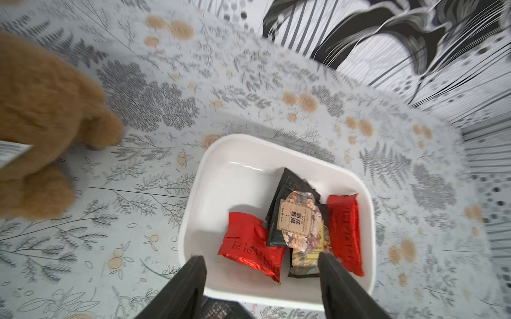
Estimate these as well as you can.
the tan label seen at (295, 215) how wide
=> About 4.8 cm.
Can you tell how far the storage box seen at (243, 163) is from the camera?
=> About 27.1 cm.
